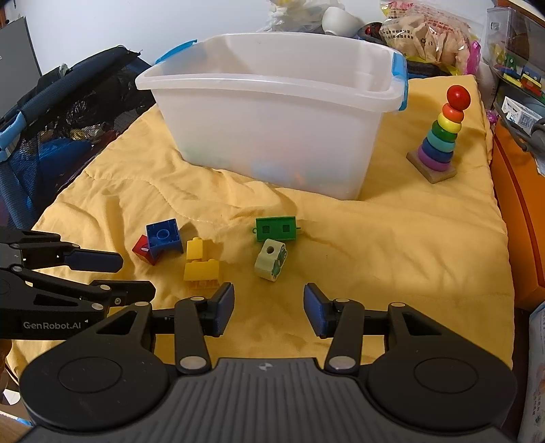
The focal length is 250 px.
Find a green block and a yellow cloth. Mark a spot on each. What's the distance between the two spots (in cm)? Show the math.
Green block: pixel (275, 228), depth ~ 22.4 cm
Yellow cloth: pixel (415, 242), depth ~ 21.5 cm
Difference across the image ~ 13.5 cm
Depth difference = 22.4 - 21.5 = 0.9 cm
Total distance = sqrt(difference across the image**2 + depth difference**2) = sqrt(13.5**2 + 0.9**2) = 13.5 cm
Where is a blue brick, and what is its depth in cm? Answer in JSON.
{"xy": [163, 235], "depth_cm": 22.9}
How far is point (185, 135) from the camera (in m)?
0.27
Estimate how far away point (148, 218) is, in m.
0.26
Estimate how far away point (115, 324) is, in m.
0.07
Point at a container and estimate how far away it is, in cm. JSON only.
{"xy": [288, 109], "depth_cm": 18.7}
